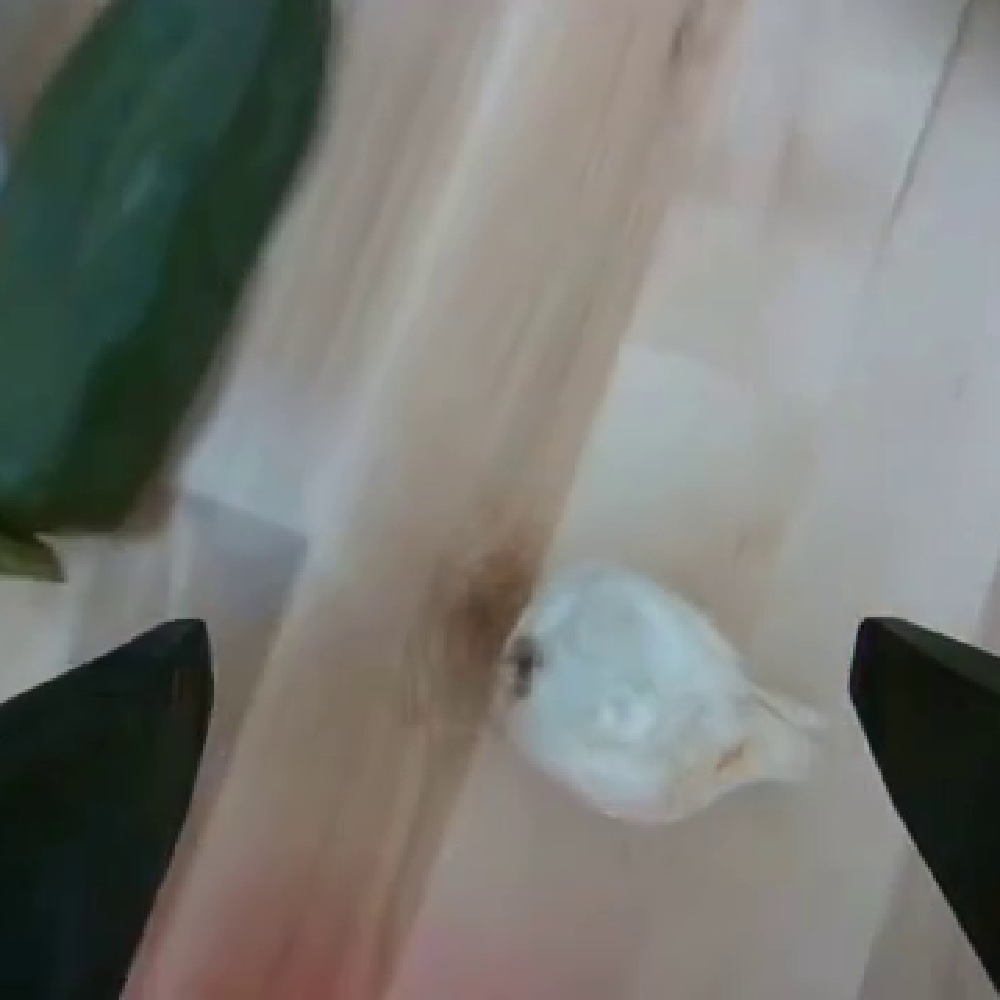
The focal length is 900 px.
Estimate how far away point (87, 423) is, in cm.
14.2
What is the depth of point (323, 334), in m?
0.176
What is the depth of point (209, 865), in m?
0.170
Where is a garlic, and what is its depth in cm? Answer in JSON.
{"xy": [637, 712], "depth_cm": 13.7}
